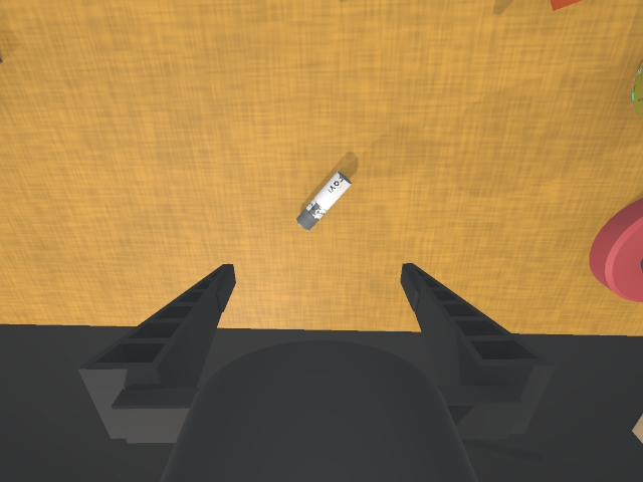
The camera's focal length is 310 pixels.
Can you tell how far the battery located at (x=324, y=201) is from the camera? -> 9.1 inches
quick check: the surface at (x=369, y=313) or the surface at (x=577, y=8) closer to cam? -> The surface at (x=577, y=8)
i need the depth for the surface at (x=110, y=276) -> 11.4 inches
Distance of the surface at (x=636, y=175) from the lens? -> 8.9 inches
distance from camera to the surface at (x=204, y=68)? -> 8.3 inches
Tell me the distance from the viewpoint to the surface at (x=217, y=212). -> 10.0 inches
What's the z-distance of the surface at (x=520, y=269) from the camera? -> 10.4 inches
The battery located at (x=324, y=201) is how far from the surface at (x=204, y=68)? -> 4.8 inches
